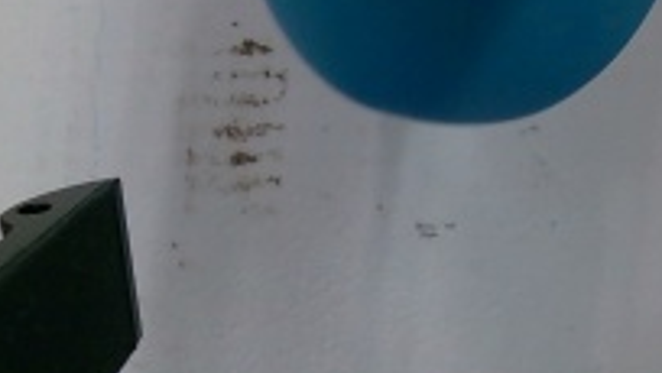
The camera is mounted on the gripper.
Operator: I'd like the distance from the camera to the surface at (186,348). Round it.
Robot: approx. 29 centimeters
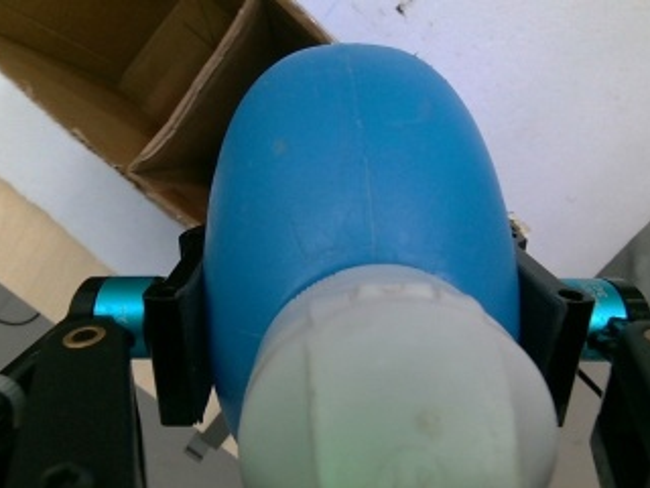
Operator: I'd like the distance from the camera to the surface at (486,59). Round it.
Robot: approx. 34 centimeters
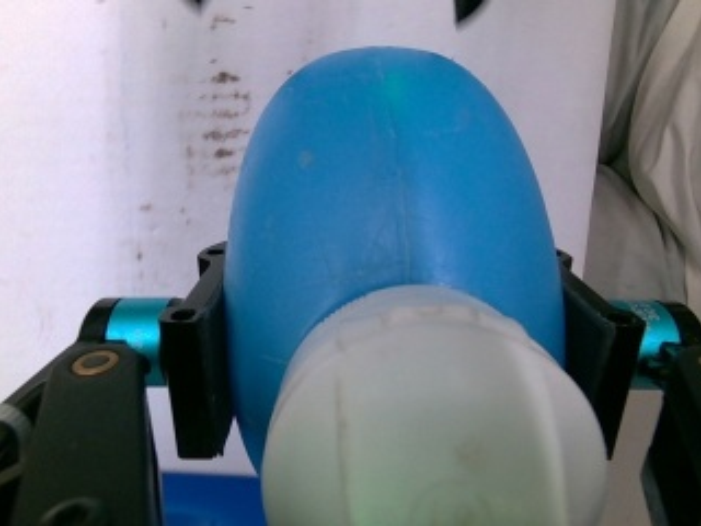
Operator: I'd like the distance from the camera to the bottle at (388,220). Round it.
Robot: approx. 8 centimeters
